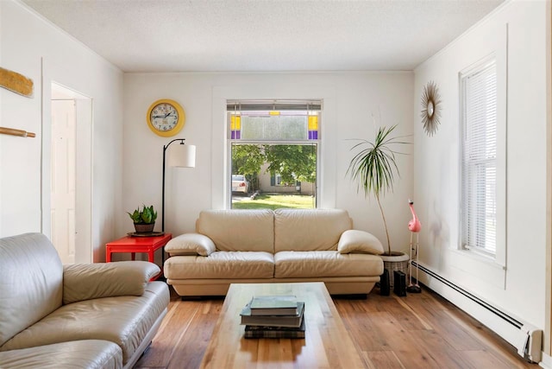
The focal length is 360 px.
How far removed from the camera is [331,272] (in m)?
3.47

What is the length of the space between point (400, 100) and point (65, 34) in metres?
3.66

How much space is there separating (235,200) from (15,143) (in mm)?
2509

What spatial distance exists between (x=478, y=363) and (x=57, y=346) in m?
2.45

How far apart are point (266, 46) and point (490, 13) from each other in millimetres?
1931

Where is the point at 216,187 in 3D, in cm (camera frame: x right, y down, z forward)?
(-73, 4, 443)

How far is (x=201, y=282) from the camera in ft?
11.4

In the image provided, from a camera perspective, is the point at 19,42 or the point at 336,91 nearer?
the point at 19,42

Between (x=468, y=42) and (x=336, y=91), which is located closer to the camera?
(x=468, y=42)

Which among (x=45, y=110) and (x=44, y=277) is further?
(x=45, y=110)

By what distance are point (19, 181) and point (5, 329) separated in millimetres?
1259

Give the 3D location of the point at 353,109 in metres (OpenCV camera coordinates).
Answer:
(0.96, -0.93, 4.43)

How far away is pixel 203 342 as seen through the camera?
2.63 meters

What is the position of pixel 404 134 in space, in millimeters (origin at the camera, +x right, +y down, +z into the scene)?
(1585, -619, 4418)

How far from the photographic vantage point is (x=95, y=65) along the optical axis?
3779mm

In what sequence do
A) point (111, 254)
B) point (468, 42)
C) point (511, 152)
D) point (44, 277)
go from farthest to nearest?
point (111, 254) → point (468, 42) → point (511, 152) → point (44, 277)

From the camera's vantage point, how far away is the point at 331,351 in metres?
1.64

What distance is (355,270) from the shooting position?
11.4ft

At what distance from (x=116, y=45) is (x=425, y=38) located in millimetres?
2989

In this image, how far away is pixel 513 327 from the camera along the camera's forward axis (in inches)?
98.5

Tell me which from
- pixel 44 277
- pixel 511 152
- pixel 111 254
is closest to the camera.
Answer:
pixel 44 277

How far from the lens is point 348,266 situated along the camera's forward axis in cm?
347

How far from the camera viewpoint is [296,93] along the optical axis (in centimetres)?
443
